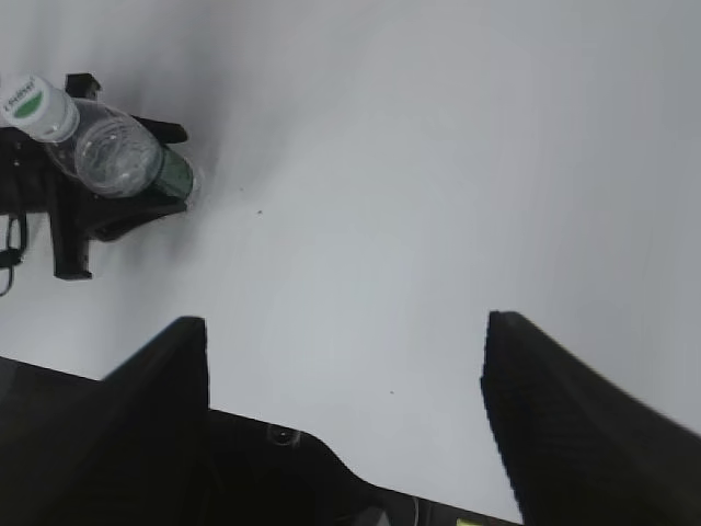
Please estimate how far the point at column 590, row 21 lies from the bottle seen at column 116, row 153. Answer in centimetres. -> Around 37.4 centimetres
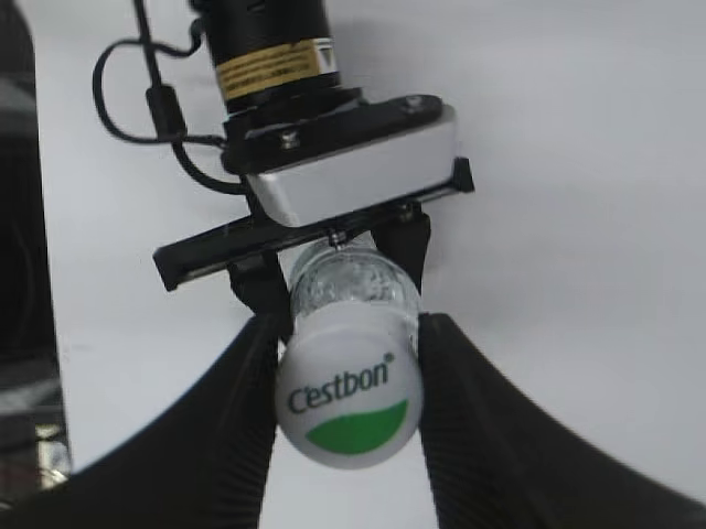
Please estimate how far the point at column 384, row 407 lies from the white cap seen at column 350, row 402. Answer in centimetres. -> Around 0.6 centimetres
